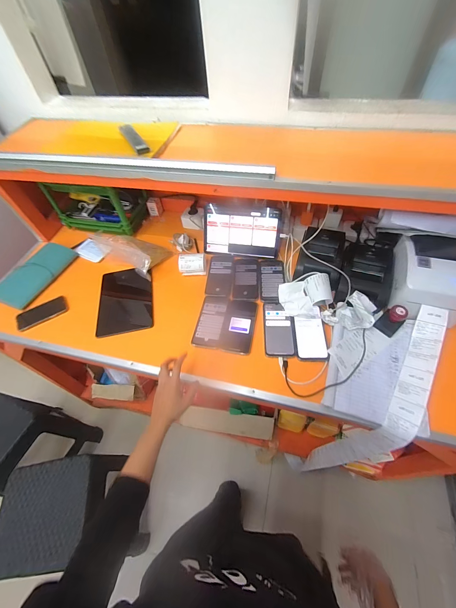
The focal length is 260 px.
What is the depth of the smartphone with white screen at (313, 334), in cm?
71.1
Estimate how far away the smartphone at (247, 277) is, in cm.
84.6
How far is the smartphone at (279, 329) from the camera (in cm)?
72.8
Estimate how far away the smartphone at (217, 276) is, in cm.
86.3
